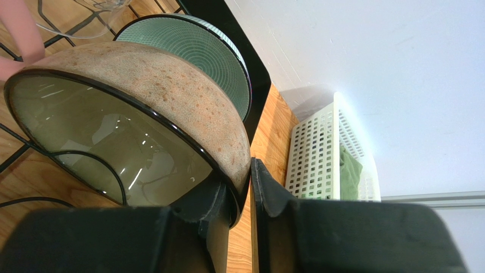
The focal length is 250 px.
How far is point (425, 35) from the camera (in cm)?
34.3
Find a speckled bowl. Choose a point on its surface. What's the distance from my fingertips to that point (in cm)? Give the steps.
Where the fingertips would meet: pixel (238, 163), depth ≈ 14.9 cm
Speckled bowl: pixel (171, 85), depth ≈ 10.0 cm
Forward = object depth - fingertip depth = 10.0 - 14.9 = -4.9 cm
Right of the fingertips ≈ -2.8 cm
Down from the fingertips ≈ -3.8 cm
Distance = √(forward² + right² + down²) = √((-4.9)² + (-2.8)² + (-3.8)²) = 6.8 cm
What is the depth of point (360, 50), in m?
0.382
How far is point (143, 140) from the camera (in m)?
0.176
